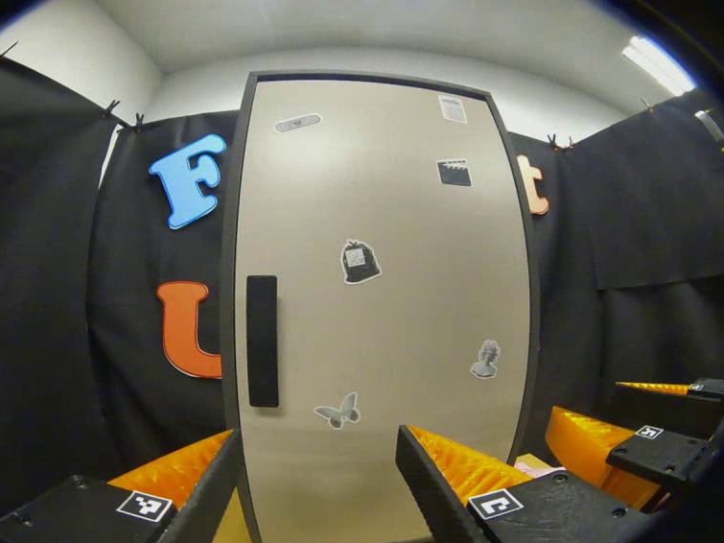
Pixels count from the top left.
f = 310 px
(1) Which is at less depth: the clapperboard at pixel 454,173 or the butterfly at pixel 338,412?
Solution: the butterfly
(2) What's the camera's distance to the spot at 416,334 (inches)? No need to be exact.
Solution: around 12 inches
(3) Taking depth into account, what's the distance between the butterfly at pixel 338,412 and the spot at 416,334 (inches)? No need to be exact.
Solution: around 5 inches
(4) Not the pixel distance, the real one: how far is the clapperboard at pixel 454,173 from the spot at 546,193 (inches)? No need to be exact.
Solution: around 33 inches
